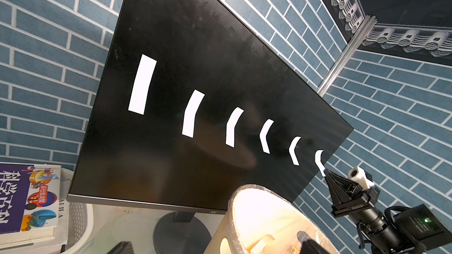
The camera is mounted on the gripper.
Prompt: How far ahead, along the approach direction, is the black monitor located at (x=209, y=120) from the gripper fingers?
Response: 0.246 meters

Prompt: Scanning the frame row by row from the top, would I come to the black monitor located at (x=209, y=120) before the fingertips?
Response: yes

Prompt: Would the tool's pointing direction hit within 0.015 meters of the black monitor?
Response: no

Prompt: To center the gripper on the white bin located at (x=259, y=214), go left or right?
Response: right

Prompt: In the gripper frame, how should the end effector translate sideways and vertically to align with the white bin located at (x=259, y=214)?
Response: 0.103 meters to the right, 0.243 meters down

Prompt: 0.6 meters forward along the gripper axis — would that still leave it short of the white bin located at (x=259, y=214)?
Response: no

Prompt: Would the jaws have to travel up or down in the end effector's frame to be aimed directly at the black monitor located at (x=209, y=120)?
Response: down

